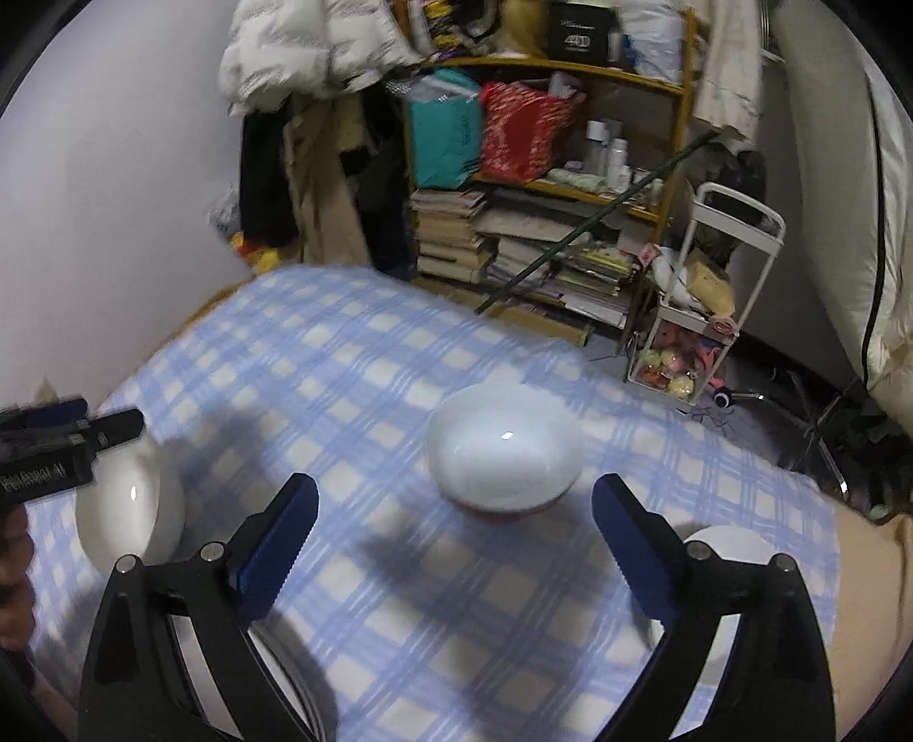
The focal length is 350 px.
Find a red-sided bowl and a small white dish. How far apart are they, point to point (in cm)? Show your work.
Red-sided bowl: at (505, 450), depth ≈ 27.7 cm
Small white dish: at (725, 541), depth ≈ 16.8 cm
Difference in the image plane ≈ 15.4 cm
Depth difference = 27.7 − 16.8 = 10.9 cm
Total distance = √(difference in the image plane² + depth difference²) = √(15.4² + 10.9²) = 18.9 cm
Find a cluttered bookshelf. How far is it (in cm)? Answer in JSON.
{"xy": [547, 189], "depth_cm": 74.4}
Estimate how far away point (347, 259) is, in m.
1.039
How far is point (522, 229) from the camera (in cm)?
86.7
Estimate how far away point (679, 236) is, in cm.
68.5
